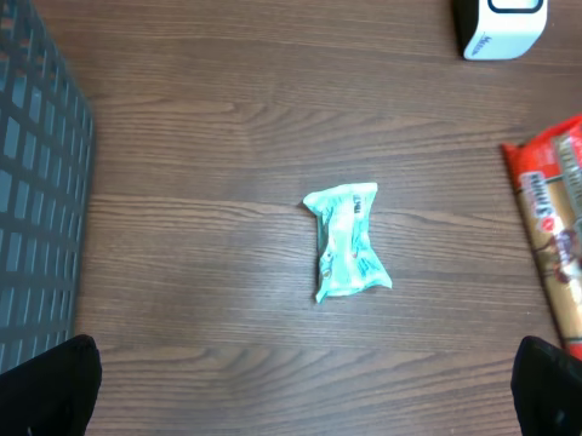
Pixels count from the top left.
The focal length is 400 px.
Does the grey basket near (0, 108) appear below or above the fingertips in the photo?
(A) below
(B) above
(B) above
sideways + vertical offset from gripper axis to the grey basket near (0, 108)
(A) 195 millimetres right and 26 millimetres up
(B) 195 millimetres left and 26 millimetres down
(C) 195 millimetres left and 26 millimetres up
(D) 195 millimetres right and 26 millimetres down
(C) 195 millimetres left and 26 millimetres up
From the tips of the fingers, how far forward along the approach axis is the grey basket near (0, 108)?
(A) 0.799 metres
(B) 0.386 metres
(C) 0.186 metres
(C) 0.186 metres
